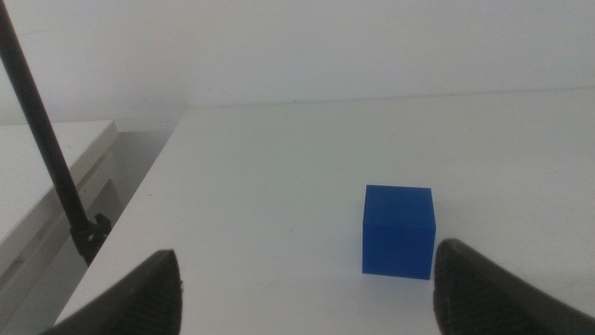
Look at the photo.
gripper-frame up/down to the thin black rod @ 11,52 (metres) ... 0.03 up
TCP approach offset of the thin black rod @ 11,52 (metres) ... 0.30
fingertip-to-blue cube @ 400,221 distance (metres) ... 0.20
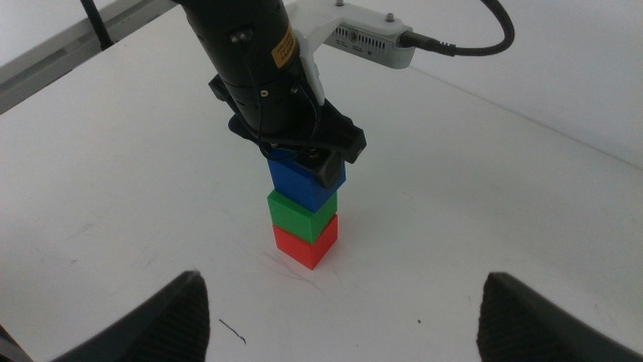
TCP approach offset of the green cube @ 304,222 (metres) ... 0.29
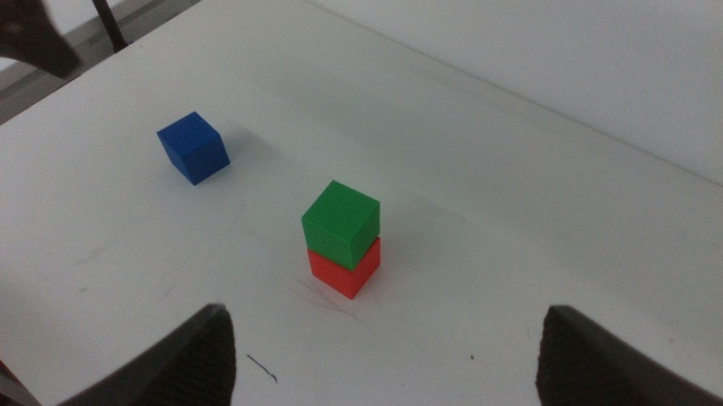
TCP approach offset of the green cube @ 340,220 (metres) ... 0.30
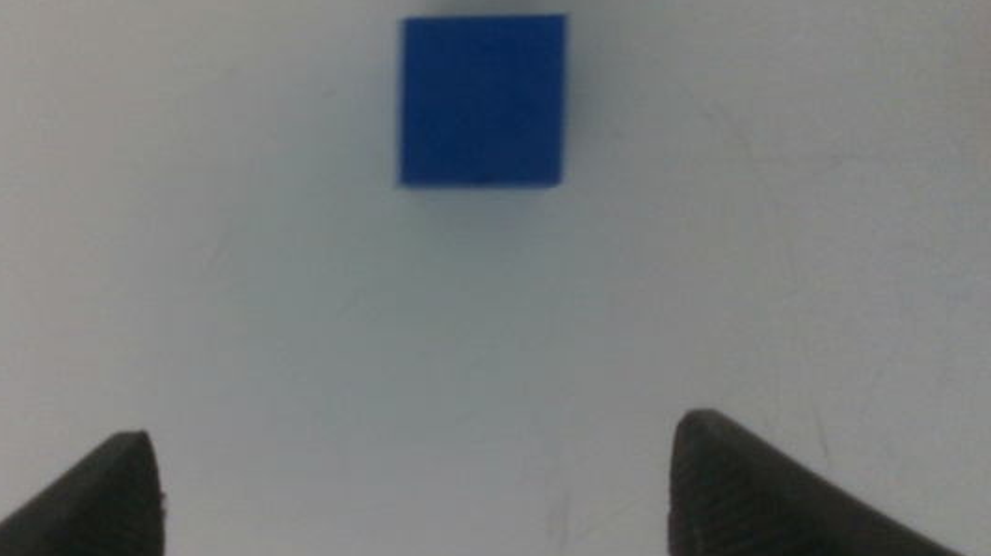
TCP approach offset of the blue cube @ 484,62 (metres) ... 0.15
